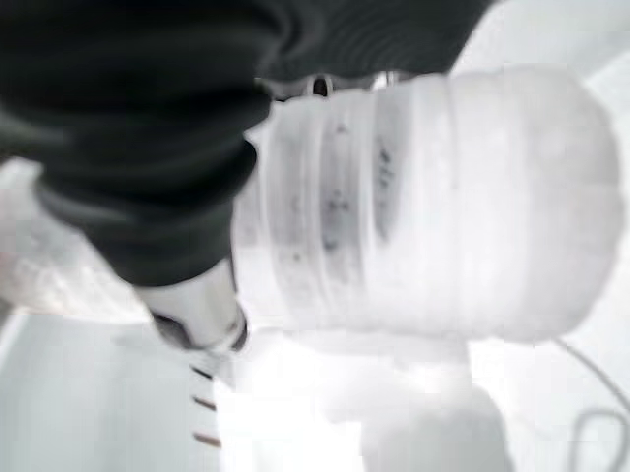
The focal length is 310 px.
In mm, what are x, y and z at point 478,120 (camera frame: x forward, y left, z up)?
(81, -47, 34)

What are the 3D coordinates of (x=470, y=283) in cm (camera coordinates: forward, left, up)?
(8.8, -4.8, -0.9)

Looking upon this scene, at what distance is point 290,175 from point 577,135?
0.07 m

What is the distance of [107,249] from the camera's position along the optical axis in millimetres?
65

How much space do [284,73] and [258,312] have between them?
72 millimetres

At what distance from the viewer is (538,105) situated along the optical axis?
0.08m

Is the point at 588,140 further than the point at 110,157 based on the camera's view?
Yes

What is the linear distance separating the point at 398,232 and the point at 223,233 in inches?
1.82

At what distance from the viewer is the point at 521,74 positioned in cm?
8.4

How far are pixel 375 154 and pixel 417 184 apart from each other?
14 mm

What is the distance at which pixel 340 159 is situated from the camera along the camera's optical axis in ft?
0.28

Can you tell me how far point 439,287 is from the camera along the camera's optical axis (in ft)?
0.30

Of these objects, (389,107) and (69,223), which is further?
(389,107)

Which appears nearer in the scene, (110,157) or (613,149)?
(110,157)

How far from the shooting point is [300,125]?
0.09 metres

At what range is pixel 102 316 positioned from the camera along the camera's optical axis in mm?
121

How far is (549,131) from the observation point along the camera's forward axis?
7.8cm

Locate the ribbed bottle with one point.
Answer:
[423, 206]
